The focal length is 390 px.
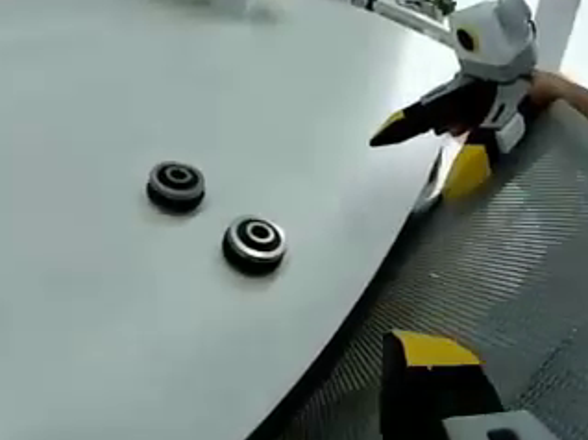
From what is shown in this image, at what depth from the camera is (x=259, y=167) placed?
36.2 centimetres

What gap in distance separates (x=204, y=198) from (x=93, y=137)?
12.1cm

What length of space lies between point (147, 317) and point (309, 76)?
510 mm

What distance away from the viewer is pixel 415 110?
35.1cm

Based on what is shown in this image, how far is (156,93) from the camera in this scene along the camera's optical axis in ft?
1.347

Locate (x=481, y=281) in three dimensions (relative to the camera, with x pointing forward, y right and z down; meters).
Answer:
(0.236, 0.126, 0.044)

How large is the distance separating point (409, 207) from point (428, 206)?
28mm

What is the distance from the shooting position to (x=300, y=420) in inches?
8.23

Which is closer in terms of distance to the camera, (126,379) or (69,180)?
(126,379)

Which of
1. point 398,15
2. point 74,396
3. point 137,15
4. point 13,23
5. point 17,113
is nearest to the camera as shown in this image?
point 74,396

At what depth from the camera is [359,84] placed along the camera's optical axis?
2.214 feet

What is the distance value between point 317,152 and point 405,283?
180mm

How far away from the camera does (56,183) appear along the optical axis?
0.254m

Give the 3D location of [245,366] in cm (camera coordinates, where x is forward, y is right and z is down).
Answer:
(21.0, -2.3, 8.3)

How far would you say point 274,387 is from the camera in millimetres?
207

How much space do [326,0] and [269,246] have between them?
5.558 ft

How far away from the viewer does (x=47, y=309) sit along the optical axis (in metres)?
0.183

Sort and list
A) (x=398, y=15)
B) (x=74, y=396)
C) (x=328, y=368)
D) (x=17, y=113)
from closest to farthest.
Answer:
(x=74, y=396) < (x=328, y=368) < (x=17, y=113) < (x=398, y=15)

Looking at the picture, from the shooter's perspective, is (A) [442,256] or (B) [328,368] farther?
(A) [442,256]

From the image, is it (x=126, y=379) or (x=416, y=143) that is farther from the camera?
(x=416, y=143)

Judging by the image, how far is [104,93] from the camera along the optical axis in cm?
37.7

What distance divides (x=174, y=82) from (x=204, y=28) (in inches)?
11.96

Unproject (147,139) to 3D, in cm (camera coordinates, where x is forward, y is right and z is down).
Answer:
(33.7, -13.5, -7.4)
